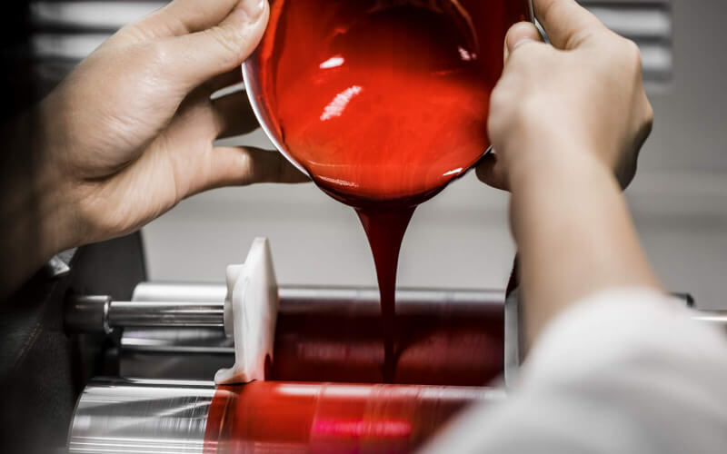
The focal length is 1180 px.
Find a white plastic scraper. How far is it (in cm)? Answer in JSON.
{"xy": [251, 314], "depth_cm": 52.4}
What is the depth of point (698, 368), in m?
0.339
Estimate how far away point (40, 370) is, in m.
0.534
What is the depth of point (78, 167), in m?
0.563
